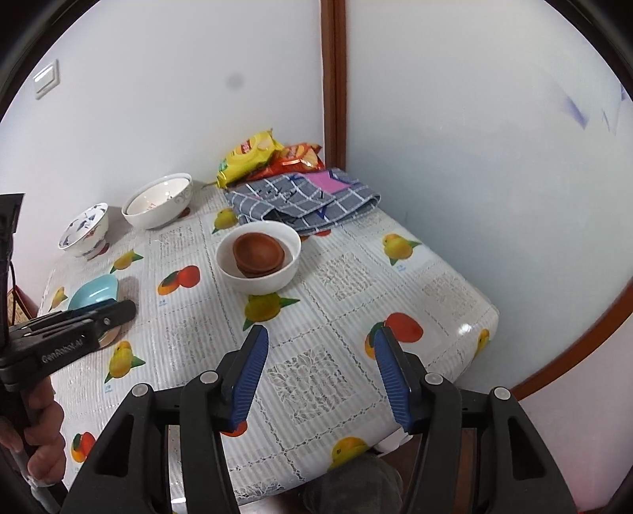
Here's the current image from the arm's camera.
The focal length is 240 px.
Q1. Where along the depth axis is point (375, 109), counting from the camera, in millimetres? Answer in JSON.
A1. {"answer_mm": 524}

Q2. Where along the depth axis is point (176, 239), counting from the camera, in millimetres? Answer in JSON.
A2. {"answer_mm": 435}

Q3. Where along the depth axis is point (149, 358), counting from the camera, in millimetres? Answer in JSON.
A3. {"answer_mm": 261}

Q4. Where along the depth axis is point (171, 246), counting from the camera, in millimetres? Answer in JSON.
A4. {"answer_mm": 423}

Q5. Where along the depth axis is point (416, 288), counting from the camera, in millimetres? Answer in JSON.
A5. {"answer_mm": 348}

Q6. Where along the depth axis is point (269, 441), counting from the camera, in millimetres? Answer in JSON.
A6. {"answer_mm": 206}

